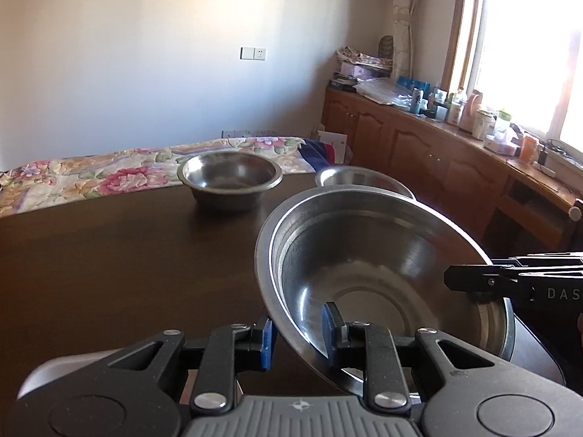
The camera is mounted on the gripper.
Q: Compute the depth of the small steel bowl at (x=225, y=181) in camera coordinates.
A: Roughly 403 mm
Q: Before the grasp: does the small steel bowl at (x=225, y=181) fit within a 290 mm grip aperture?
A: Yes
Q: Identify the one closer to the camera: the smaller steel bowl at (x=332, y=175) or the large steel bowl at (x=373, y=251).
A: The large steel bowl
